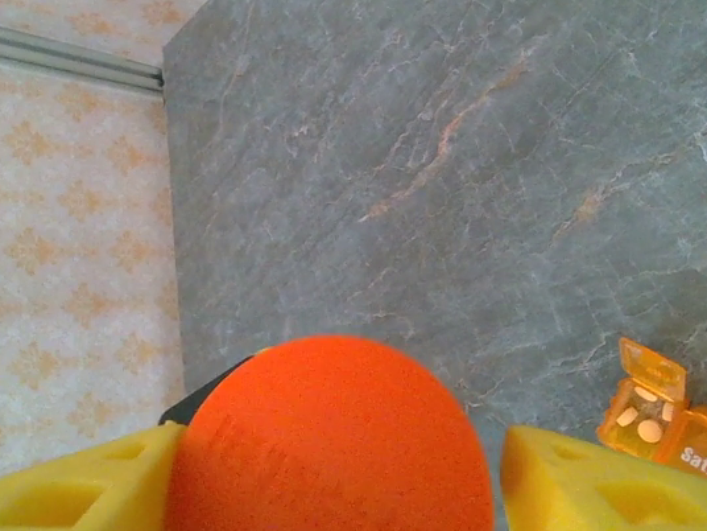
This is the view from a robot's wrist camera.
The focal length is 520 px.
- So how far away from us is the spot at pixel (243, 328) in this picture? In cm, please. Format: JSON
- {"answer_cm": 56.5}
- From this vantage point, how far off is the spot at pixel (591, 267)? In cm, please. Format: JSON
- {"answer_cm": 29.3}
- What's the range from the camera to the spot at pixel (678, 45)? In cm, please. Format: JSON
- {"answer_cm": 25.9}
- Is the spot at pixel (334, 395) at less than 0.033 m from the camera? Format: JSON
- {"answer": false}
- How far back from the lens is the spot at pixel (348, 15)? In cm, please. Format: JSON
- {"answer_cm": 43.5}
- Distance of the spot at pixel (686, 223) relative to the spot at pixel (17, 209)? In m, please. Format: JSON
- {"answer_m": 0.707}
